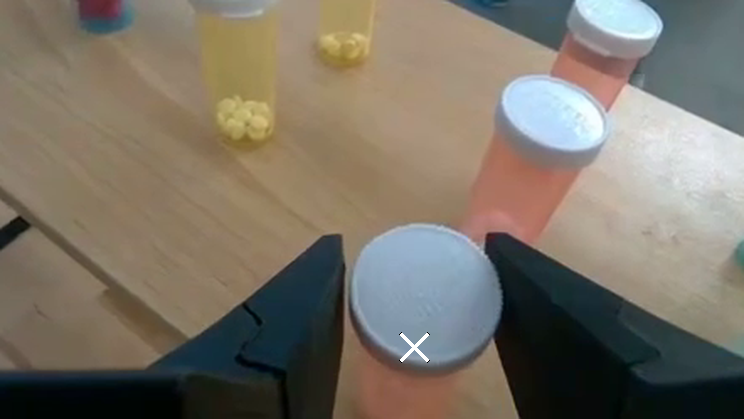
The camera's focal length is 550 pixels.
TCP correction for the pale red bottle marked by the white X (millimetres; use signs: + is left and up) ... [4, -2]
